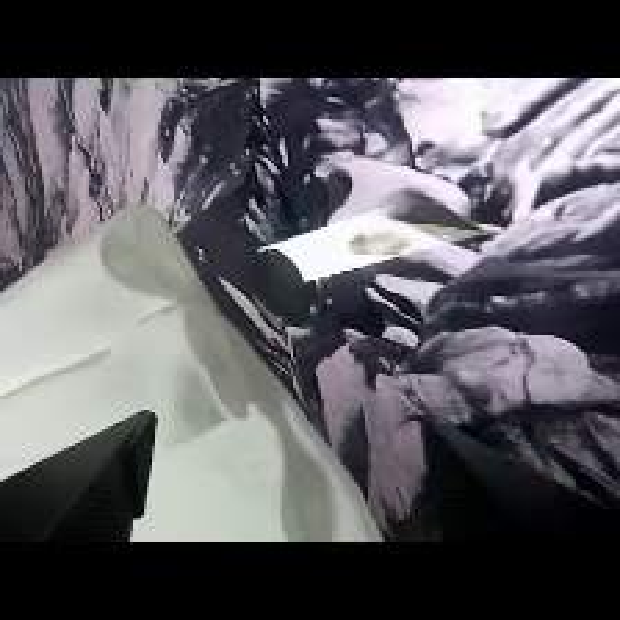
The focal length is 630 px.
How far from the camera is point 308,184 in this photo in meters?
0.182

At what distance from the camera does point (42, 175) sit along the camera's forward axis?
0.248m

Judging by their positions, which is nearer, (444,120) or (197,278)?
(444,120)

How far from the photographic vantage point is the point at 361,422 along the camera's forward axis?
0.215 meters

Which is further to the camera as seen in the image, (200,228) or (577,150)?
(200,228)

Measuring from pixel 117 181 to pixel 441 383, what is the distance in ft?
0.431

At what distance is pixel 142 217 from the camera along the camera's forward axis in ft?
0.743

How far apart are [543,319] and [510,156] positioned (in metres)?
0.042

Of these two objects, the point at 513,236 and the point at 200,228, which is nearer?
the point at 513,236

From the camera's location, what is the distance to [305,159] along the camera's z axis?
17.9 cm

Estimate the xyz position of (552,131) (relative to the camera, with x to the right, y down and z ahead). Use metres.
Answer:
(0.062, -0.047, 0.140)

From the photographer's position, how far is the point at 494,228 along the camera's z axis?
15.7cm

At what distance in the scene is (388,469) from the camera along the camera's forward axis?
0.714ft

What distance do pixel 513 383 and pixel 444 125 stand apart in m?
0.071

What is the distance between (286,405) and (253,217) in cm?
7.0

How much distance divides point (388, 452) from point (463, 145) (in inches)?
4.11

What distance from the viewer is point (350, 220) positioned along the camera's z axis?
180 millimetres

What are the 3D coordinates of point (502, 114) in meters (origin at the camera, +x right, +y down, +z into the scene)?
(0.052, -0.052, 0.144)

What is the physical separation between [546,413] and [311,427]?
8.4cm

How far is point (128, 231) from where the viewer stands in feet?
0.763

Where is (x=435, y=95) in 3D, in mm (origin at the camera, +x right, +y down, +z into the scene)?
(39, -59, 151)
